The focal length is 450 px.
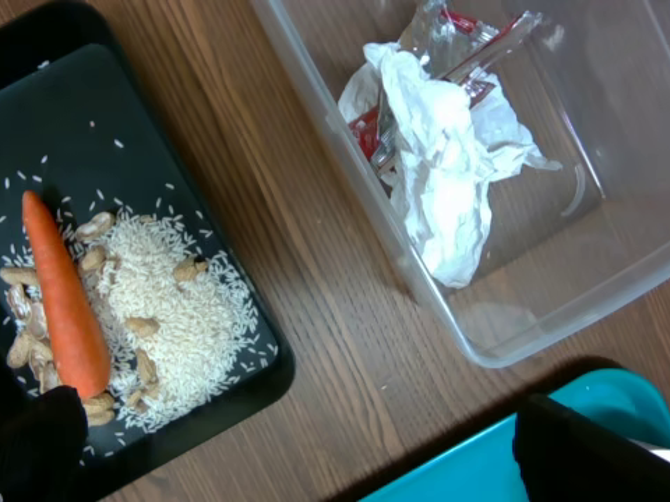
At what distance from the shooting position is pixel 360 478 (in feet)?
1.082

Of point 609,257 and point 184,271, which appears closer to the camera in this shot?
point 184,271

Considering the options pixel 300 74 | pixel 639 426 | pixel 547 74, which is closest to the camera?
pixel 300 74

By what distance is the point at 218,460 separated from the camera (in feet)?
1.032

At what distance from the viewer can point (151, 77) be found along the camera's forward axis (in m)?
0.292

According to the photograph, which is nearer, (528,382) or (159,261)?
(159,261)

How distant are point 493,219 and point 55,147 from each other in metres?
0.304

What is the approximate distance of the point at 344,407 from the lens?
12.81 inches

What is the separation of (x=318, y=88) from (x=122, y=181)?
0.505ft

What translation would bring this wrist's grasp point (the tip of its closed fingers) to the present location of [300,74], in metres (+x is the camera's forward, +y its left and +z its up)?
(0.155, 0.011, 0.131)

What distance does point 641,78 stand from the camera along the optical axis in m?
0.279

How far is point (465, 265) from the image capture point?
313 millimetres

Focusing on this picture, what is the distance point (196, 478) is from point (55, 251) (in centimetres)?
18.4

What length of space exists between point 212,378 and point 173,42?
0.228 metres

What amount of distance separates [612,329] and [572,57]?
19.9 cm

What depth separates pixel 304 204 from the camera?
0.313m

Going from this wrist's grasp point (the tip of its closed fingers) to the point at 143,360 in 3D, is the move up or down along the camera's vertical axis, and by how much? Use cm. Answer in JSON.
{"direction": "down", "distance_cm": 3.9}

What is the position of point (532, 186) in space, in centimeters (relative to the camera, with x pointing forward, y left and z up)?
(33.5, -14.1, 4.6)

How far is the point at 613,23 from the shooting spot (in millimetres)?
283

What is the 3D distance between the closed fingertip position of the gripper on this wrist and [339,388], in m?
0.238

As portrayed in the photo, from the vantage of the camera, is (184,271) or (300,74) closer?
(300,74)

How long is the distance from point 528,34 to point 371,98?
0.395 ft

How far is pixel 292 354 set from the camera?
314 millimetres

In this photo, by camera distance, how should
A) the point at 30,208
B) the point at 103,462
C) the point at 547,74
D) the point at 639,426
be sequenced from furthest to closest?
1. the point at 639,426
2. the point at 547,74
3. the point at 103,462
4. the point at 30,208

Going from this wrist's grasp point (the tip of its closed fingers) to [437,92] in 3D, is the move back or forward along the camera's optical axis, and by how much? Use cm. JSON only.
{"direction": "forward", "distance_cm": 14.4}

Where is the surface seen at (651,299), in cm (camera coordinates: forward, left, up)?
(35.5, -23.7, -3.6)

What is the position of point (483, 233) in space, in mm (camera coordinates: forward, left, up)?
(317, -101, 12)
